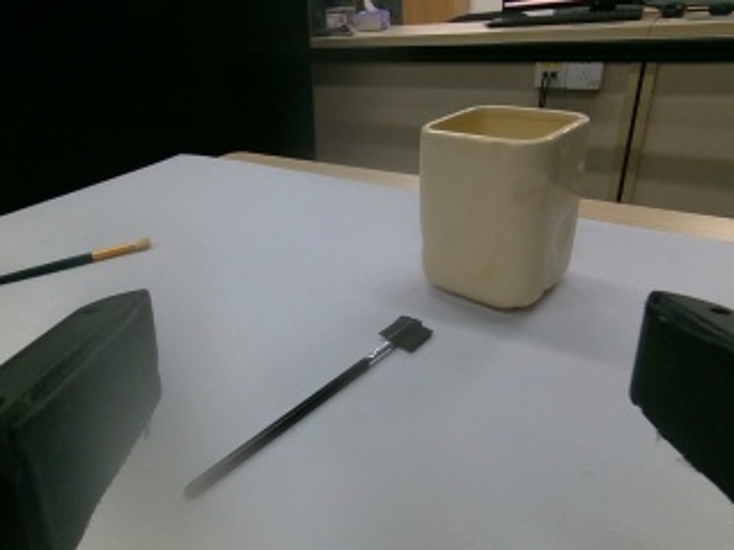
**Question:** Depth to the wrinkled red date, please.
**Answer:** I can't tell, because I don't see any wrinkled red date.

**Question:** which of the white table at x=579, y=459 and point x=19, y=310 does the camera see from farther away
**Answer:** When the white table at x=579, y=459 and point x=19, y=310 are compared by camera distance, the farther is point x=19, y=310.

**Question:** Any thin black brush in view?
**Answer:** Yes.

